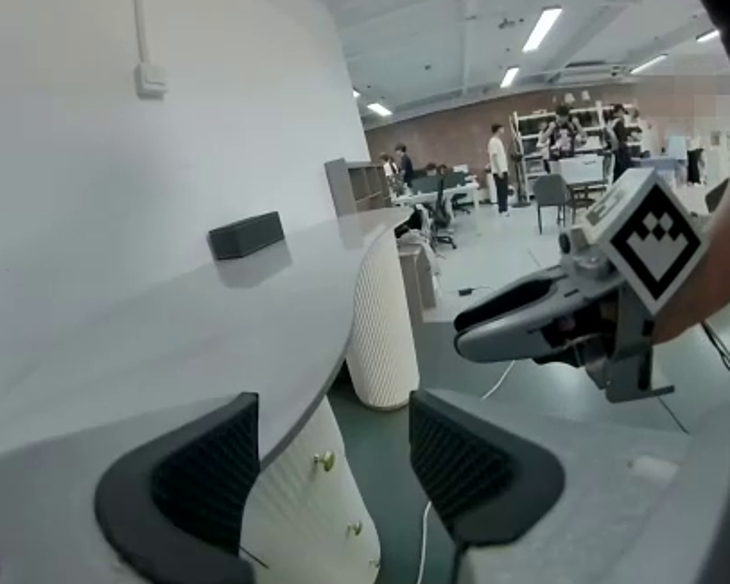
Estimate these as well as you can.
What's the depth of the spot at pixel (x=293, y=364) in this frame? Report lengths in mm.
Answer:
226 millimetres from the camera.
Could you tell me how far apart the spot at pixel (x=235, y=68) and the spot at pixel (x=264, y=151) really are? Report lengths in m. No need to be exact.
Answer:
I'd say 0.37 metres.
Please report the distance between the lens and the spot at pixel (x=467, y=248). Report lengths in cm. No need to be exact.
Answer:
Around 361 centimetres.
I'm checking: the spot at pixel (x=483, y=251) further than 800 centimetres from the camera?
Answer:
no
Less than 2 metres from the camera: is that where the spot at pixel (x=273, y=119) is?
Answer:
yes
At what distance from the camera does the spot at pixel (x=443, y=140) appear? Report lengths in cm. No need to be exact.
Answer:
I'd estimate 490 centimetres.
